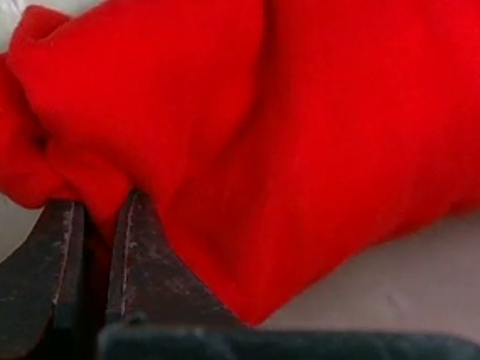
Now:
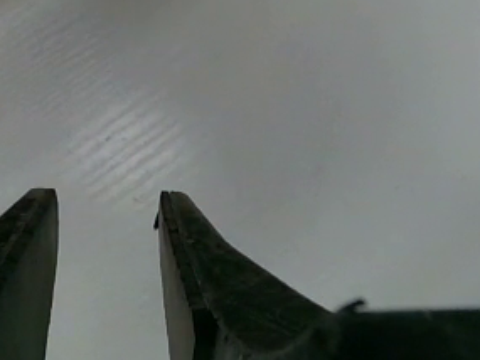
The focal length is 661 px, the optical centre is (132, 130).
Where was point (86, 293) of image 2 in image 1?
out of view
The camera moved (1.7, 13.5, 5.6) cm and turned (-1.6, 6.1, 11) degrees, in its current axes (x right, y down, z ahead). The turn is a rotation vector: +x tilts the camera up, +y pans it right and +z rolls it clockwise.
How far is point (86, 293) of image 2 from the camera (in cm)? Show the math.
Same point in image 1: out of view, so can't triangulate
Depth ≈ 24.4 cm
